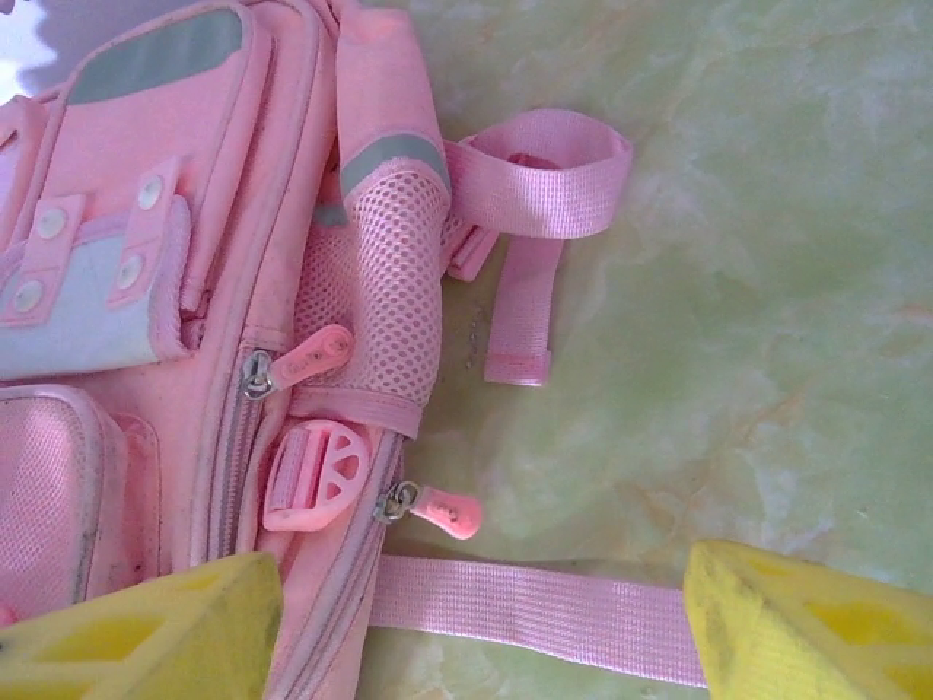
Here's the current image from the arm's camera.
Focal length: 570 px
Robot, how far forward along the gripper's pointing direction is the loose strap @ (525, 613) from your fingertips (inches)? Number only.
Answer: 2.7
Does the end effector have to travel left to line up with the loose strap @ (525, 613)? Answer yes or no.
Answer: No.
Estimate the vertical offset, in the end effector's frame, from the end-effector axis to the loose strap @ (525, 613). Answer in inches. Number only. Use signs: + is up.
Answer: -3.5
